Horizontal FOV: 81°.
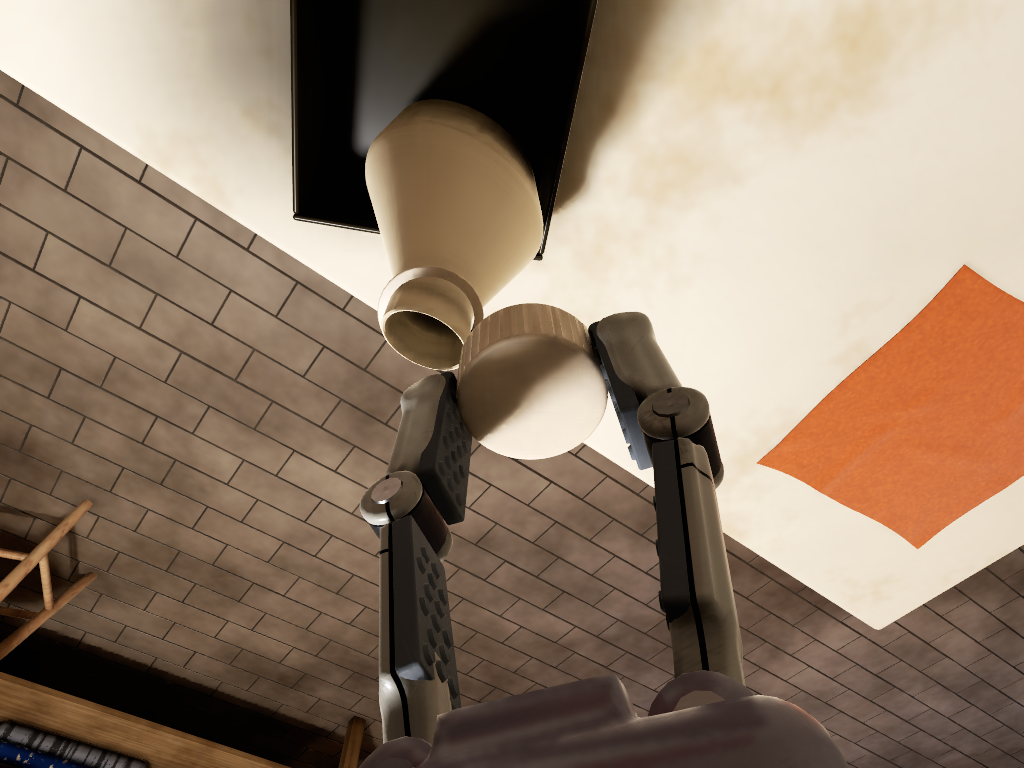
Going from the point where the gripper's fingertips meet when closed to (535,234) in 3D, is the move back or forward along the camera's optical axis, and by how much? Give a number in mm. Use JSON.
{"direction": "forward", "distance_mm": 166}

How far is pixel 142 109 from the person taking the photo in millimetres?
383

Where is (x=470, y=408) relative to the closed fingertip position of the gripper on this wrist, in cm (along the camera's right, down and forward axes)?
(-1.4, 0.0, 0.4)

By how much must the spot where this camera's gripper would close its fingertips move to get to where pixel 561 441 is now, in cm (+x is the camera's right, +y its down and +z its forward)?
(0.7, 0.8, 1.0)

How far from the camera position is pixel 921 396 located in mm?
508

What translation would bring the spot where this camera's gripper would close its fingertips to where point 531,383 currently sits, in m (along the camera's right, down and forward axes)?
(0.000, -0.006, 0.001)

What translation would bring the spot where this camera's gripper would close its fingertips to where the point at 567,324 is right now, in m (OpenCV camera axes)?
(0.008, -0.019, 0.004)

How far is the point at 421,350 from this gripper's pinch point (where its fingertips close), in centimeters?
7.1

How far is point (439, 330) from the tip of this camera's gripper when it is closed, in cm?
8.5

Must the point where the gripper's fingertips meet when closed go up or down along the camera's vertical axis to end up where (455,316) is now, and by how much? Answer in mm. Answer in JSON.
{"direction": "up", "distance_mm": 26}

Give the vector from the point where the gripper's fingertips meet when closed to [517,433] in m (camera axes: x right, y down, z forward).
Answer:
(-0.003, 0.006, 0.008)

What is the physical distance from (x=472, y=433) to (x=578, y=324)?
0.035m

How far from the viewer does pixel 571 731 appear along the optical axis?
0.186 feet

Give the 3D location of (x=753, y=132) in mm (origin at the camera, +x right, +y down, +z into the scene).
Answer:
(159, -166, 396)

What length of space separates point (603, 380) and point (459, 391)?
0.103 ft

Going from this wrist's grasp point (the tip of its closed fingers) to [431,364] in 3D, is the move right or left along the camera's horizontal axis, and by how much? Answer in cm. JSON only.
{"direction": "left", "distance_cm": 2.9}

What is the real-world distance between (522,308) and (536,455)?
0.113 ft

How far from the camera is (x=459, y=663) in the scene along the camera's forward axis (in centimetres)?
209.3

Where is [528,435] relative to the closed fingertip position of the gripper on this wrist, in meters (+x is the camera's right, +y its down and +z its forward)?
(-0.001, 0.006, 0.009)

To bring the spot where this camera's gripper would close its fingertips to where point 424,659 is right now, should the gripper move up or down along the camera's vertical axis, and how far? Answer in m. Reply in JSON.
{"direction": "down", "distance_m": 0.031}
